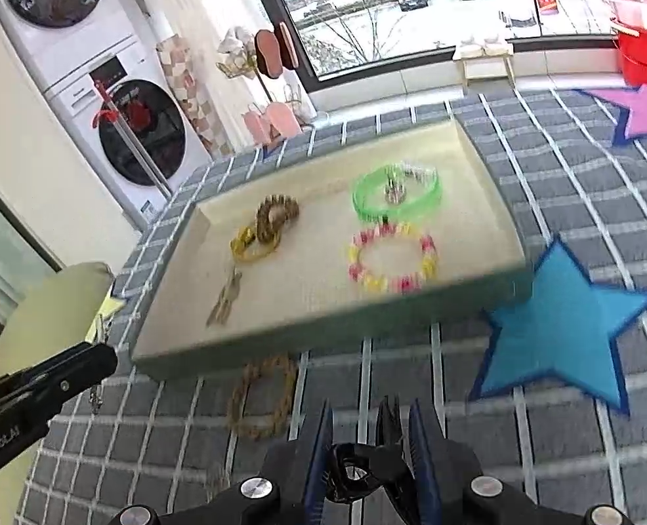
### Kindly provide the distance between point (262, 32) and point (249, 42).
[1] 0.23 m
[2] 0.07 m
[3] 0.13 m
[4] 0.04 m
[3] 0.13 m

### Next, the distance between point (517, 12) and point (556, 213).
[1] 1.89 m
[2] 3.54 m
[1] 1.89 m

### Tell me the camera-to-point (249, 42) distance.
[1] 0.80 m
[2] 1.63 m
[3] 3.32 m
[2] 1.63 m

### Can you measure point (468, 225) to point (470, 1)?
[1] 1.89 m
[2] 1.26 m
[1] 1.89 m

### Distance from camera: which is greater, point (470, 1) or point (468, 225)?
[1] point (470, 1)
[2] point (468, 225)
[1] point (470, 1)

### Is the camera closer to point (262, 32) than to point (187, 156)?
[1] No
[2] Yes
[2] Yes

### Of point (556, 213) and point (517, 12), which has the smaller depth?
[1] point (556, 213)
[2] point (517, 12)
[1] point (556, 213)

